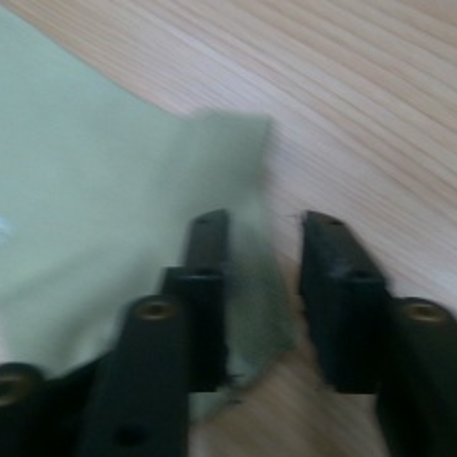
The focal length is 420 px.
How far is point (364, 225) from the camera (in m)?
0.12
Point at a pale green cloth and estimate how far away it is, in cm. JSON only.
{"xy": [44, 181], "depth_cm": 11.0}
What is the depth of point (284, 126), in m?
0.13
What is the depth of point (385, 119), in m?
0.13
